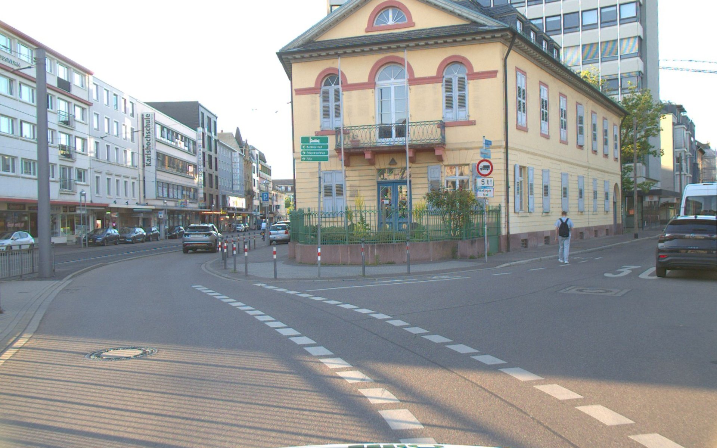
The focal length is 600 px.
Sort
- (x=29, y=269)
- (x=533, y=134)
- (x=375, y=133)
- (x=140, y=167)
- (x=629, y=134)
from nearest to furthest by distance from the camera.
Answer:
(x=29, y=269)
(x=375, y=133)
(x=533, y=134)
(x=629, y=134)
(x=140, y=167)

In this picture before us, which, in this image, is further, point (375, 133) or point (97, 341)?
point (375, 133)

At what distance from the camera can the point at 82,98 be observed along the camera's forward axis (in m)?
57.3

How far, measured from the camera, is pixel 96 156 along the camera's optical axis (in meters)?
60.2

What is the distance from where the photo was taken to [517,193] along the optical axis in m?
26.6

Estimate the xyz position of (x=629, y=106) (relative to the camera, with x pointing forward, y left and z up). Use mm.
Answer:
(49497, -21789, 8874)

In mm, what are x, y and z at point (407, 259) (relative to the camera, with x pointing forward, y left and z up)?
(20151, -1428, -1243)

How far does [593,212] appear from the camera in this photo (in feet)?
128

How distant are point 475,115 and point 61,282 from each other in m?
17.1

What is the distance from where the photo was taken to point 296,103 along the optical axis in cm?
2797

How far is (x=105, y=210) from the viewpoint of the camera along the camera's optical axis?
61743mm

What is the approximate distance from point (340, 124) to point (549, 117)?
37.3 ft

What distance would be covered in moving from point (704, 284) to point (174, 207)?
73883 mm

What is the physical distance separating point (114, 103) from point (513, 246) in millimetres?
52760

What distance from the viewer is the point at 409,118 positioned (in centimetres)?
2668

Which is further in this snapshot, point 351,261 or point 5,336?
point 351,261

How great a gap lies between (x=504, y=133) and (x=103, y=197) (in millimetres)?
48392

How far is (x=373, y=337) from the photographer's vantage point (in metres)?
7.81

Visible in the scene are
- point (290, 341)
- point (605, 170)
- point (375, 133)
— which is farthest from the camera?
point (605, 170)

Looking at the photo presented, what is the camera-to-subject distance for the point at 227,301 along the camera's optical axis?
37.6ft

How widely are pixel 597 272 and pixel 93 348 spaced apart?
1249cm

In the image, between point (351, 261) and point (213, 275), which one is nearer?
point (213, 275)

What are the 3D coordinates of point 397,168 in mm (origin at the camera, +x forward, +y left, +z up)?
(28509, -1551, 2354)
